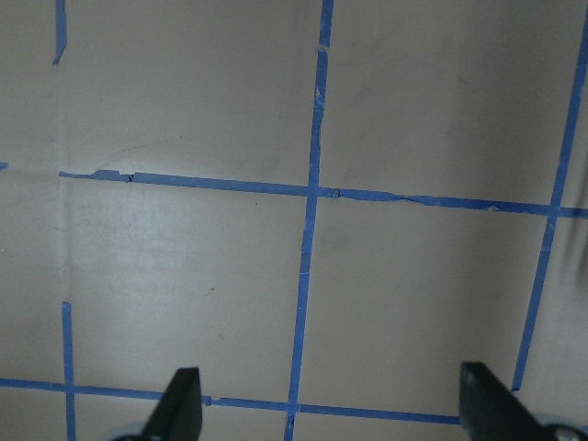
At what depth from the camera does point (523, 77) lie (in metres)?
0.39

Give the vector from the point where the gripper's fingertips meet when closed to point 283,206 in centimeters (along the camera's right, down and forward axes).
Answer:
(-2.4, -7.2, 26.3)

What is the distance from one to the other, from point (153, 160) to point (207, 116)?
0.07 metres

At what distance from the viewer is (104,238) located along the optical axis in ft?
1.42

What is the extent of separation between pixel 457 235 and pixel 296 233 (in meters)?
0.16

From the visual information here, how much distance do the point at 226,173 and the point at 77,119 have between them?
0.15 m

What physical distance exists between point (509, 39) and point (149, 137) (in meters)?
0.35

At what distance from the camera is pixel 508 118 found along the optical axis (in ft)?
1.32

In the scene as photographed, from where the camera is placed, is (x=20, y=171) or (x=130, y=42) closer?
(x=130, y=42)

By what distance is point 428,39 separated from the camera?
38.9cm

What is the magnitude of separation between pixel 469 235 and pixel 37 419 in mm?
512

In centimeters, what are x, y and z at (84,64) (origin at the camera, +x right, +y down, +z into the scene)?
(-19.8, -14.6, 39.9)

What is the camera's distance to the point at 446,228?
42.5cm

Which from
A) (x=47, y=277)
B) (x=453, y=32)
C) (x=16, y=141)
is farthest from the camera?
(x=47, y=277)

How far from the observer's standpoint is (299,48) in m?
0.39

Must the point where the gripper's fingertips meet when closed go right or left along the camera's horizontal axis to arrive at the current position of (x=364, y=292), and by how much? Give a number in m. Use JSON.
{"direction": "right", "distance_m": 0.059}

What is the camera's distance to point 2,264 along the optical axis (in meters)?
0.44

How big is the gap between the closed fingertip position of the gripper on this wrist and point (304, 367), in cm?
31.4

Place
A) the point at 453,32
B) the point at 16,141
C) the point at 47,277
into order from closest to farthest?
the point at 453,32, the point at 16,141, the point at 47,277

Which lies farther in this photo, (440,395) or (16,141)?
(440,395)

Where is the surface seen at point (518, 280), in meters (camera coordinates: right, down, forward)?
(0.227, 0.061, 0.434)

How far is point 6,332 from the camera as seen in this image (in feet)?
1.50

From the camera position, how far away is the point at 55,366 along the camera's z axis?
1.520 ft

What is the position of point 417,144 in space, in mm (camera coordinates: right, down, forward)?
(116, -73, 408)

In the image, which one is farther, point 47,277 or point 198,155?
point 47,277

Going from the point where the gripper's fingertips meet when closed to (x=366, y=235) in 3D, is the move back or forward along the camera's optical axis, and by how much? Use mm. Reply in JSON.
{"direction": "forward", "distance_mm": 267}

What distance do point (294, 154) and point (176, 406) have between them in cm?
31.6
